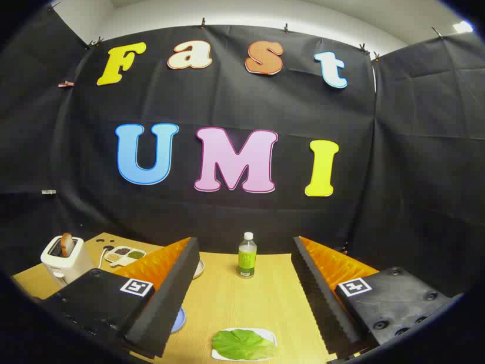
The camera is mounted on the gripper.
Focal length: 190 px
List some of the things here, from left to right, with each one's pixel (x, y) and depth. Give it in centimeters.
- yellow letter: [122, 57]; 76.6 cm
- blue letter: [128, 135]; 78.5 cm
- yellow letter: [194, 54]; 81.3 cm
- clear plastic bottle: [247, 249]; 57.3 cm
- pink letter M: [254, 156]; 84.0 cm
- black cloth: [303, 88]; 87.3 cm
- yellow letter: [324, 150]; 88.8 cm
- blue letter: [329, 63]; 89.9 cm

